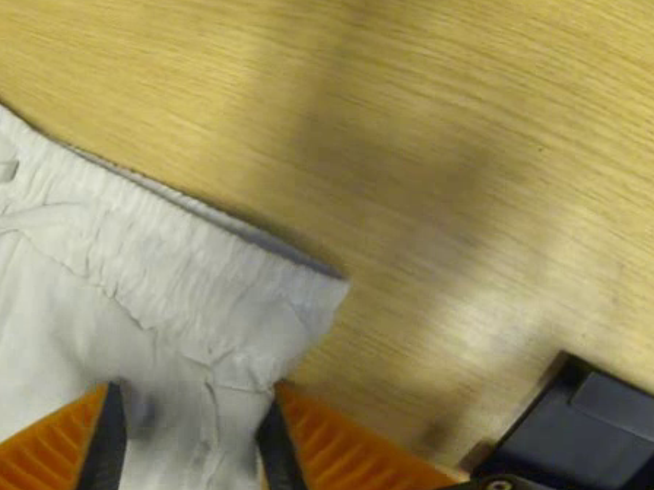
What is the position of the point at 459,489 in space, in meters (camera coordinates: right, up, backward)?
(0.032, -0.056, -0.082)

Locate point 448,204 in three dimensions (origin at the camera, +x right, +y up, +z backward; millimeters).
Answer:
(38, 13, -140)

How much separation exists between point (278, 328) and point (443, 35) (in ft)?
0.394

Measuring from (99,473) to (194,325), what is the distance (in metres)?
0.064

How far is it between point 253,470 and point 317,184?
0.109 meters

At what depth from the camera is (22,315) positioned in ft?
0.517

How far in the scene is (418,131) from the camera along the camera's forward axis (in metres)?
0.142

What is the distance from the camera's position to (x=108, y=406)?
127mm

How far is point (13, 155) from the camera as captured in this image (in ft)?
0.530

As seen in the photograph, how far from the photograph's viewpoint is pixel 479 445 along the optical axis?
137 millimetres

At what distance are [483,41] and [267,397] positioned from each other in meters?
0.147

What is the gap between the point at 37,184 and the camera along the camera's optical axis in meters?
0.159

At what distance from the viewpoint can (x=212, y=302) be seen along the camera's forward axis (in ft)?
0.476

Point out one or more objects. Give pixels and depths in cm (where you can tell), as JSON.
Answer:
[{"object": "elastic waistband", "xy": [120, 219], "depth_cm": 15.1}, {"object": "table", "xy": [354, 37], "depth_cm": 14.5}, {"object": "black box", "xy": [602, 438]}]

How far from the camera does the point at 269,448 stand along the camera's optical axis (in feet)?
0.406
